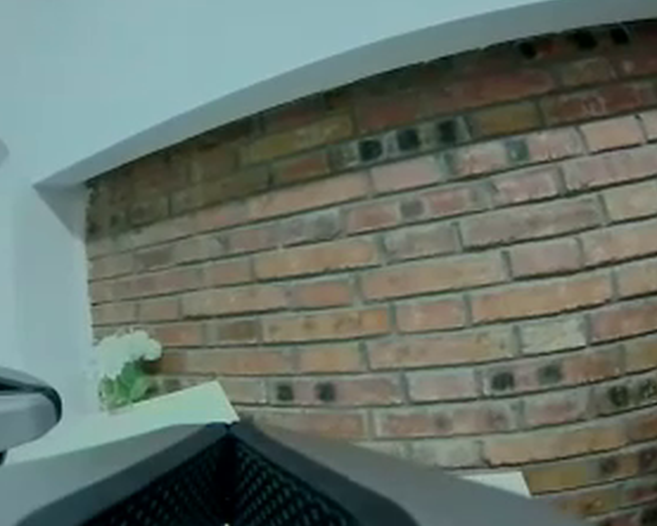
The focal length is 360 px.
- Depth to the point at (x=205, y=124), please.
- About 24.1 inches.
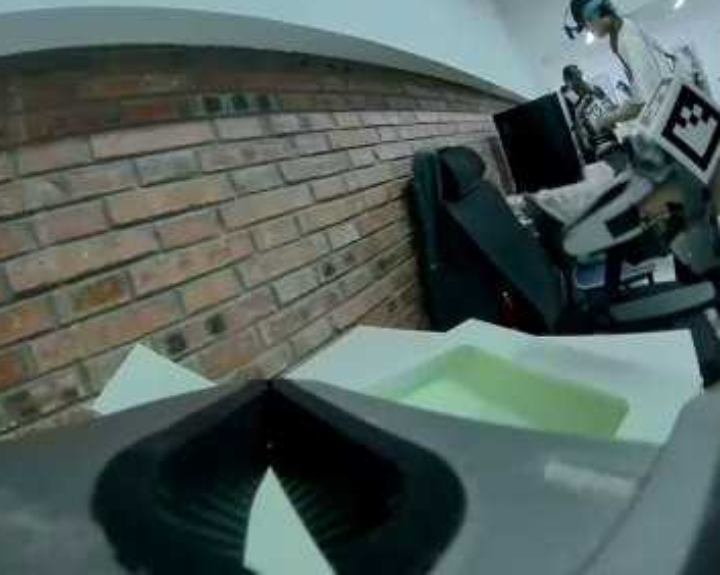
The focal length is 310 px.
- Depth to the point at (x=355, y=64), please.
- About 33.1 inches.
